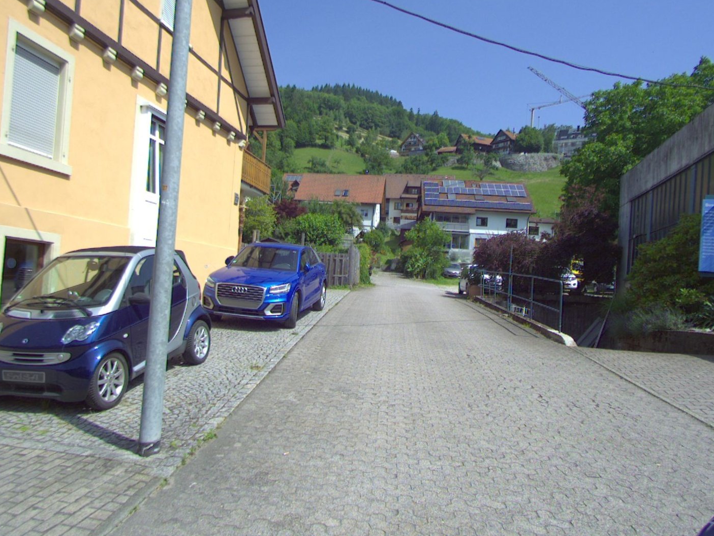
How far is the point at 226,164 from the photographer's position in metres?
12.8

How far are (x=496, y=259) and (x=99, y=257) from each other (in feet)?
55.9

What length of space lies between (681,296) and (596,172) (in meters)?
42.7

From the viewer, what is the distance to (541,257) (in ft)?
66.7

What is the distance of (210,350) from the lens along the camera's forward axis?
6.80 meters

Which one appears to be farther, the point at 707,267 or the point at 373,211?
the point at 373,211

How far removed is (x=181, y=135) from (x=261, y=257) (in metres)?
8.38

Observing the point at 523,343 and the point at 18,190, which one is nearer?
the point at 18,190

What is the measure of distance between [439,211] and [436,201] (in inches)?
74.0

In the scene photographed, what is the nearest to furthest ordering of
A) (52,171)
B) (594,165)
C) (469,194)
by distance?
1. (52,171)
2. (594,165)
3. (469,194)

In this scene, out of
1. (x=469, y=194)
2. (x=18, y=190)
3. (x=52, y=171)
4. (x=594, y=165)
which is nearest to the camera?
(x=18, y=190)

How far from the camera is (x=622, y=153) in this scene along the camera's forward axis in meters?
43.4

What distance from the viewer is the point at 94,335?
4666 mm

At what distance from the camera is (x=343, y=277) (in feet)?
65.4

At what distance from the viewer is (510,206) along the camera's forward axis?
230ft

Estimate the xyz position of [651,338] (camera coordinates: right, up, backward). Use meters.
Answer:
(6.17, -1.45, -11.14)

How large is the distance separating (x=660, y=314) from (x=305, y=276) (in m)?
7.34

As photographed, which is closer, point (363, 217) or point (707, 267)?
point (707, 267)

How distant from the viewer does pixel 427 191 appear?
7307 centimetres

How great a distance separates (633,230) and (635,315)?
910cm

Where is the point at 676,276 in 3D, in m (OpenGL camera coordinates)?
(6.81, -0.19, -11.37)

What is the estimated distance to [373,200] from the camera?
7551cm

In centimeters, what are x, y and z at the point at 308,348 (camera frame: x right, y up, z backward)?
(-76, -119, -772)
